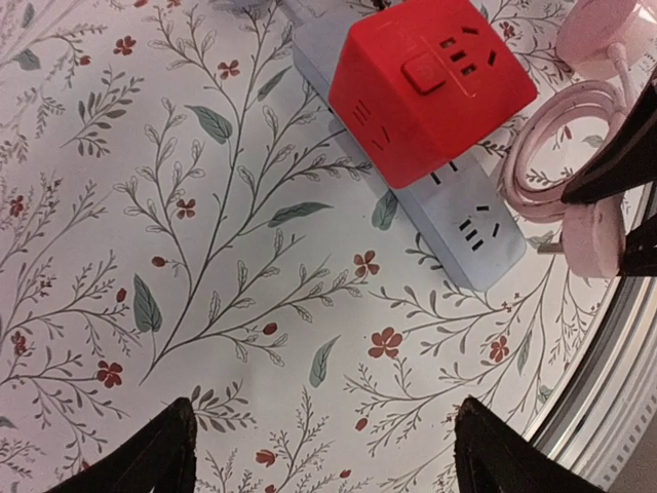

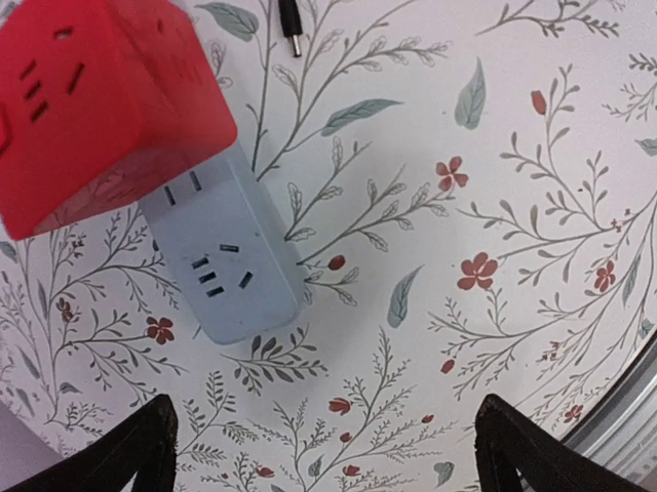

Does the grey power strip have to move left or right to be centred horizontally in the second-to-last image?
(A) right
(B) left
B

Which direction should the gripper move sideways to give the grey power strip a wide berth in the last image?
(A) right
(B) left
A

